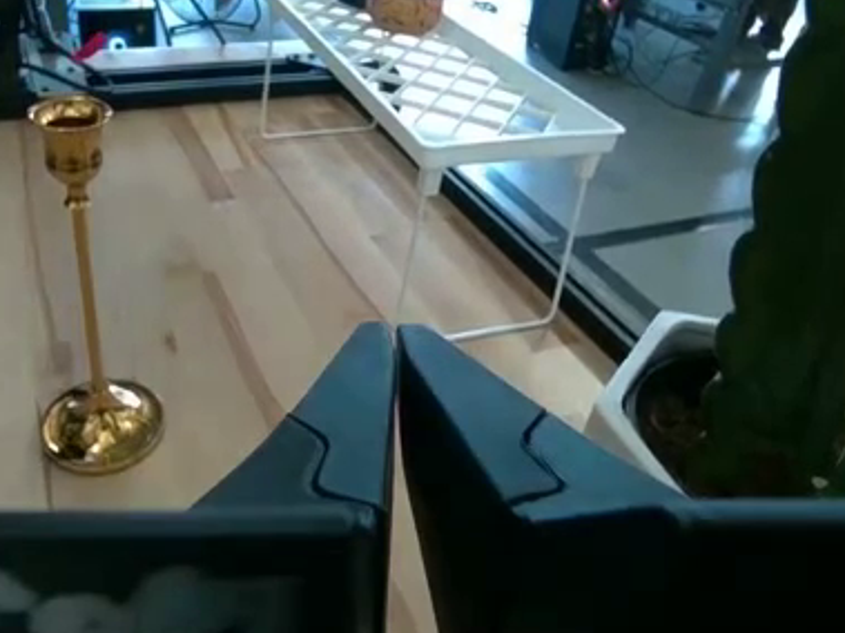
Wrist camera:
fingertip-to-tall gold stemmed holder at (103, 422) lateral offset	left by 0.138 meters
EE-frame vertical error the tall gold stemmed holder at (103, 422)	down by 0.174 meters
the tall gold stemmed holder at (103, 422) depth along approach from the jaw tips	0.233 meters
